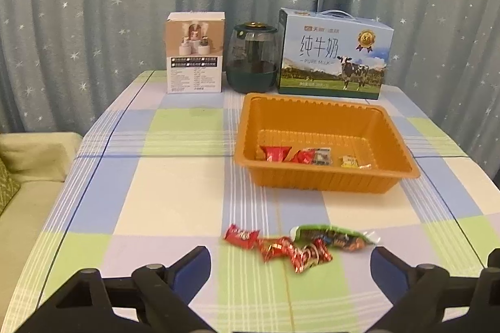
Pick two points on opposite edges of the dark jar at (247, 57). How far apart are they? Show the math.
Physical span ≈ 11.5 cm
Opposite edges: (227, 57), (276, 59)
Apparent span = √((276 − 227)² + (59 − 57)²) = 49 px
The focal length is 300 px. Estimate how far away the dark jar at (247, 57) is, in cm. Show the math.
Depth = focal length × physical span ÷ apparent span = 300 × 11.5 ÷ 49 = 70.4 cm
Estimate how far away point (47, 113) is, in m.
0.856
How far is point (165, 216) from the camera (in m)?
0.386
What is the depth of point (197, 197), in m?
0.423
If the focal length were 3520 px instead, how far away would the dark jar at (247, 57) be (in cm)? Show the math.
Depth = focal length × physical span ÷ apparent span = 3520 × 11.5 ÷ 49 = 826.1 cm
